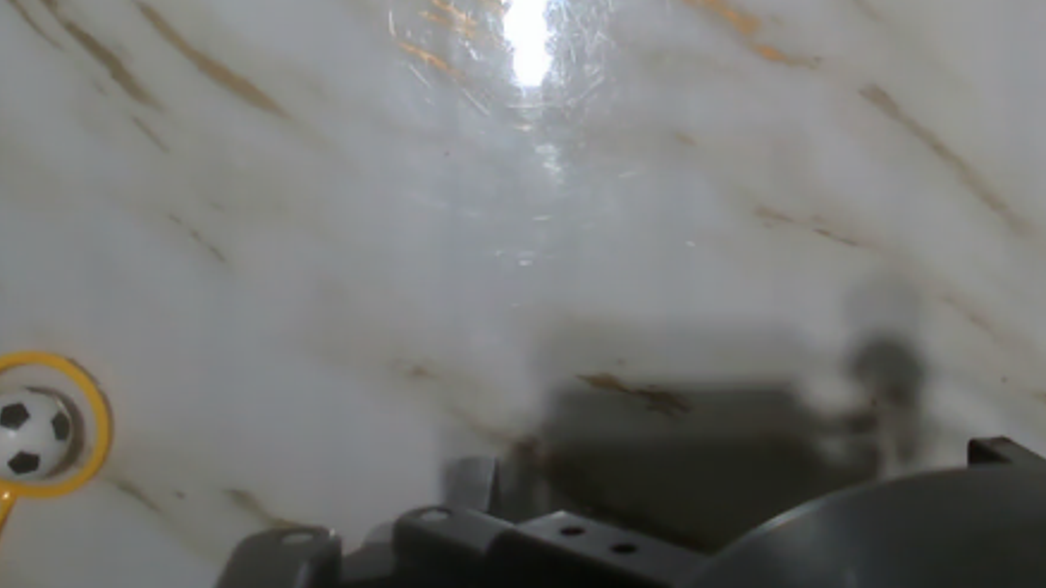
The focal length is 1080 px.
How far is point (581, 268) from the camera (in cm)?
42.8
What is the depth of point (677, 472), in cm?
43.1
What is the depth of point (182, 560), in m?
0.432
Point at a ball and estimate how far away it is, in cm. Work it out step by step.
Pixel: (22, 426)
Endpoints: (22, 390), (22, 479)
Apparent size = 479 - 390 = 89 px
True size ≈ 3.2 cm
Depth = focal length · true size / apparent size = 1080 · 3.2 / 89 = 38.8 cm
